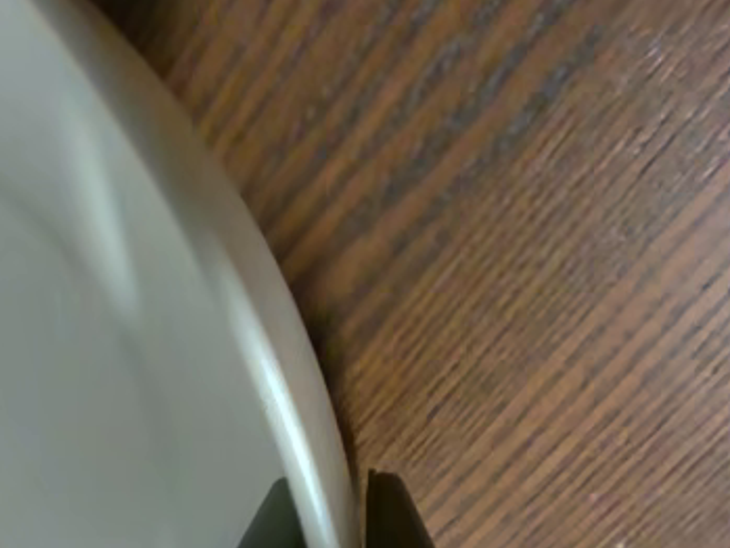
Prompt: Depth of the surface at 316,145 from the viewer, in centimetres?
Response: 9.7 cm

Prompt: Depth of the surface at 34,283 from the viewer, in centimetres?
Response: 10.2 cm

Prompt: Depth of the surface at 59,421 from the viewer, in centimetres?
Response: 10.7 cm

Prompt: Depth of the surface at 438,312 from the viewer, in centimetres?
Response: 10.0 cm

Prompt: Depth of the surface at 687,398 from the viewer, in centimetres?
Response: 9.7 cm

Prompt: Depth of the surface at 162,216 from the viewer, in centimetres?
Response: 9.5 cm

